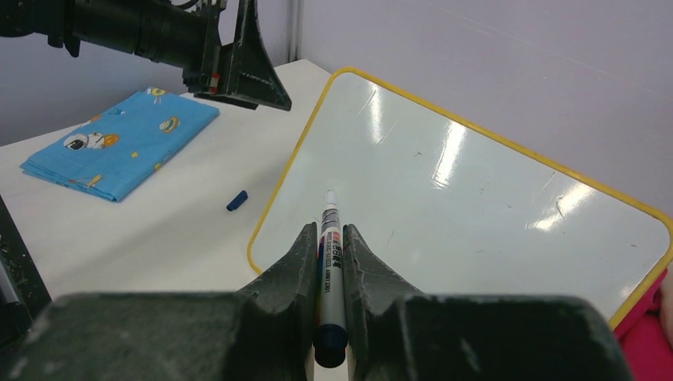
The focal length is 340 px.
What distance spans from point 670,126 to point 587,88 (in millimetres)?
118

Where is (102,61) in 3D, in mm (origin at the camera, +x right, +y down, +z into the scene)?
(-443, -249, 649)

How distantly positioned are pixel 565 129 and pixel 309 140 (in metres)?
0.463

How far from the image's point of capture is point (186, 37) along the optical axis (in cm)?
33.2

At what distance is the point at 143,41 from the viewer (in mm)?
318

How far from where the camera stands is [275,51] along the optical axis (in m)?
0.941

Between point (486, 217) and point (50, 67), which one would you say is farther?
point (50, 67)

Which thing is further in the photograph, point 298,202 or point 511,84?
point 511,84

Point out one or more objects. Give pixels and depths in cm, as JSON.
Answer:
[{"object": "small blue marker cap", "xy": [237, 201], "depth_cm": 54.4}, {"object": "white marker", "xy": [331, 247], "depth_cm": 13.2}, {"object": "blue patterned cloth", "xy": [120, 143], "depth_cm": 59.6}]

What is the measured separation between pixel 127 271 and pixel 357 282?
18.06 inches

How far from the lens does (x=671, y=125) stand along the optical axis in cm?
48.9

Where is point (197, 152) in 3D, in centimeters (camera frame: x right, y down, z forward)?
(-24.9, -7.2, 62.1)

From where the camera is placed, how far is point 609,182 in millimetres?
572

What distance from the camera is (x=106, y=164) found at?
0.556m

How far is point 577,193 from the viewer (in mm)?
283

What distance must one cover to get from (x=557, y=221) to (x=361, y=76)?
23.8cm

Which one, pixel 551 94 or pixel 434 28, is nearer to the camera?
pixel 551 94

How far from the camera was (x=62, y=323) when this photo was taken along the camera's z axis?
0.033 meters
